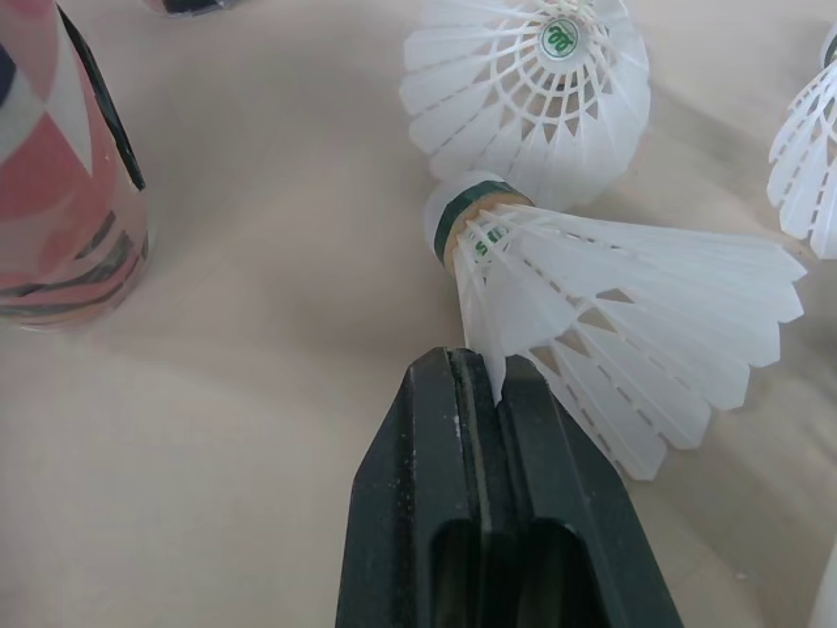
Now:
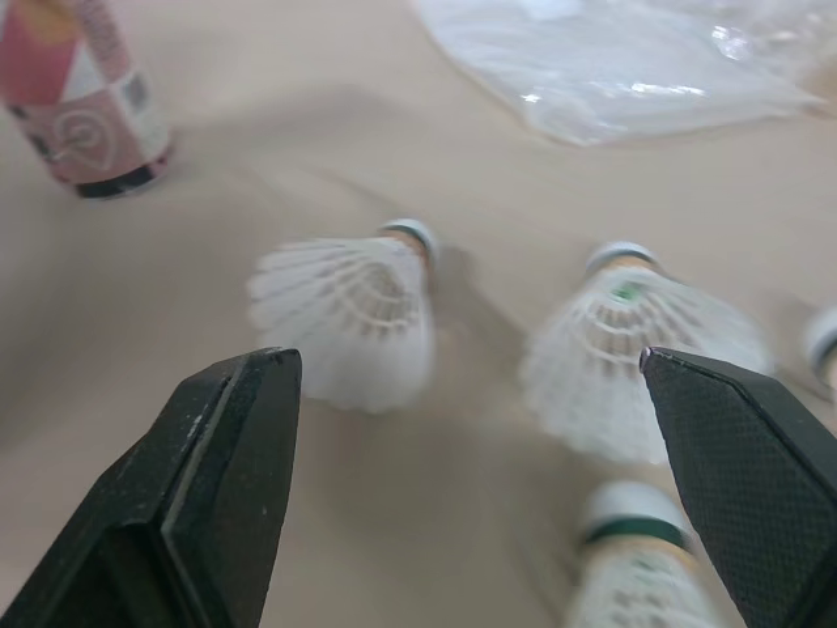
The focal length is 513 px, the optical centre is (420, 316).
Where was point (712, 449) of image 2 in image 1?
on the gripper
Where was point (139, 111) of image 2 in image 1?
out of view
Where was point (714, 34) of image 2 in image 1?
out of view
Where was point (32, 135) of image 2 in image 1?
out of view
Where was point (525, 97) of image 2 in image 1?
out of view
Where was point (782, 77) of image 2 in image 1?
out of view
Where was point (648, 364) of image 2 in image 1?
on the gripper
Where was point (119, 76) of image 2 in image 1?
out of view
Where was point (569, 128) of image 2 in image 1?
out of view
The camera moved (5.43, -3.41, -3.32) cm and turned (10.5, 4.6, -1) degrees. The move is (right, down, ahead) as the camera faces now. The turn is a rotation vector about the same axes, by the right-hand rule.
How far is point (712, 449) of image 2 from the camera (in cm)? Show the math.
Match in image 1: it moves with the camera, so can't triangulate
Depth by eye: about 8.0 cm
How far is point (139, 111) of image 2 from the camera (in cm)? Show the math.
Match in image 1: out of view, so can't triangulate
Depth by eye: about 29.5 cm
